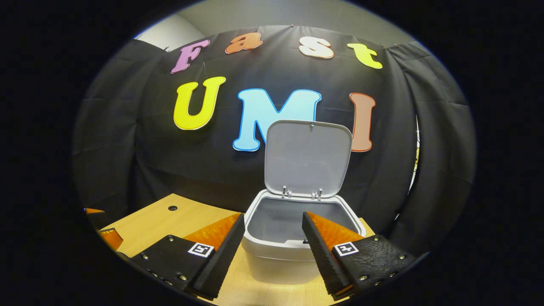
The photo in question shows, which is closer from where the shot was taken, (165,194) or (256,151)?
(256,151)

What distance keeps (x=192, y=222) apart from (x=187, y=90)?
2.376 ft

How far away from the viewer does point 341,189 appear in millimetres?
589

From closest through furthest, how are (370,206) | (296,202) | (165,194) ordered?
1. (296,202)
2. (370,206)
3. (165,194)

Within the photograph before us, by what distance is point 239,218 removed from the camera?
116 millimetres

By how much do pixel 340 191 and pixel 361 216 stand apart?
27.5cm

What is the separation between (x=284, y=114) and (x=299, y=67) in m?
0.28

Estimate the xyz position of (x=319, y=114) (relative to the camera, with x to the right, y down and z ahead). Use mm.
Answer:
(188, -197, 505)

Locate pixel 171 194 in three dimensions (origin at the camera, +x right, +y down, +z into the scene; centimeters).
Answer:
(-65.4, 27.6, 65.1)

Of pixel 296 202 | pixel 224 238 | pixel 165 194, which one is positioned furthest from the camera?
pixel 165 194

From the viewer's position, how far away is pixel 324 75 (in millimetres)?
475

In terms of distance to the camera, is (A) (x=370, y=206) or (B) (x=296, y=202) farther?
(A) (x=370, y=206)

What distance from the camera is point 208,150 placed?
0.57m

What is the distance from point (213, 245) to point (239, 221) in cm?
4.4

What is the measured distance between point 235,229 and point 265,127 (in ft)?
1.56

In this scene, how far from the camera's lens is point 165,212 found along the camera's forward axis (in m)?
0.46

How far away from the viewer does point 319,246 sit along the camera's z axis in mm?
72

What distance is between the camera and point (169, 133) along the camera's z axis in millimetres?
557

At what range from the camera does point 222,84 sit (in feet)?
1.71

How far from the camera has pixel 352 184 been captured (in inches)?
22.82

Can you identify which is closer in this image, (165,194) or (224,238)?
(224,238)

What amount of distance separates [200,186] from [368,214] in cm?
95.6

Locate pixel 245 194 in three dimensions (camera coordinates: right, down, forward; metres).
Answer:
(-0.128, 0.199, 0.601)
